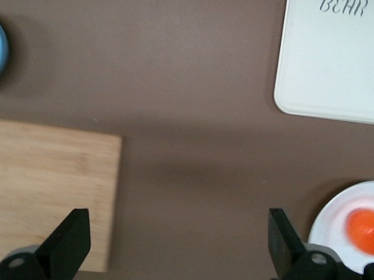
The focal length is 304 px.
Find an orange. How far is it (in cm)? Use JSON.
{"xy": [368, 233], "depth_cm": 51.5}
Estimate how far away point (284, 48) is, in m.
0.518
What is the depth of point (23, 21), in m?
0.483
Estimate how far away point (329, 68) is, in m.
0.525
